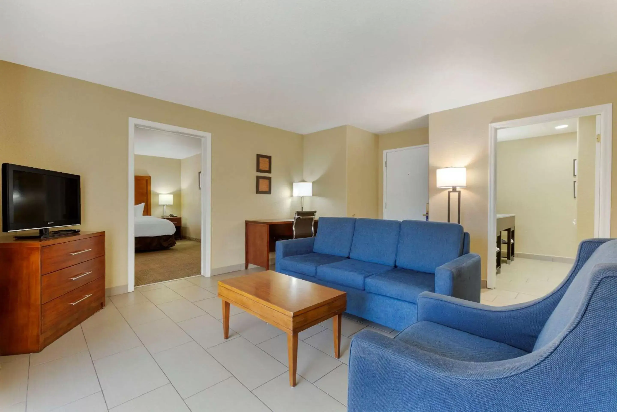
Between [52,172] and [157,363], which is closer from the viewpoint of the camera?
[157,363]

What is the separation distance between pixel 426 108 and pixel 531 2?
2.00 metres

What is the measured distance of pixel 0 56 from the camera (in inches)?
97.1

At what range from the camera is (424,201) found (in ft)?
15.6

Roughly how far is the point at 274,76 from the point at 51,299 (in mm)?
2783

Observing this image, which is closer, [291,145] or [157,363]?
[157,363]

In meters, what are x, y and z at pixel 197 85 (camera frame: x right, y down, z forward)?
(-1.28, -1.39, 3.10)

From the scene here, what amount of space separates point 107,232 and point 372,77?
136 inches

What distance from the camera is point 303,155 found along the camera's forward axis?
5.42 m

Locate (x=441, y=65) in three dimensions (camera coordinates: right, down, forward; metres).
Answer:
(1.29, -1.36, 2.60)

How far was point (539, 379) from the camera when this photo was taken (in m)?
0.66

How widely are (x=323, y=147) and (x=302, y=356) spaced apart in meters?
3.81

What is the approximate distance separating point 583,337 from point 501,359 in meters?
0.62

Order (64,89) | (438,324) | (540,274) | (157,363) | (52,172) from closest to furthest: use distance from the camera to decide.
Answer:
1. (438,324)
2. (157,363)
3. (52,172)
4. (64,89)
5. (540,274)

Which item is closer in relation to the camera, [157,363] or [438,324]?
[438,324]

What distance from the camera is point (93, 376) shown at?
170 centimetres

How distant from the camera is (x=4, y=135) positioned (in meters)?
2.55

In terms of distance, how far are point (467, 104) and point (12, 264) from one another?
4.97 metres

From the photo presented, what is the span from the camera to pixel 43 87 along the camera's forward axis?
9.03 ft

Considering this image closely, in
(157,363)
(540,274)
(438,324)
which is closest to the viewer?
(438,324)

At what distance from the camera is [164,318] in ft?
8.43

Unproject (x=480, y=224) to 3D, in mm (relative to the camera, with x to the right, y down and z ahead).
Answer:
(2298, 247, 3586)

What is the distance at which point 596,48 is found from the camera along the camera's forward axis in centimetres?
233
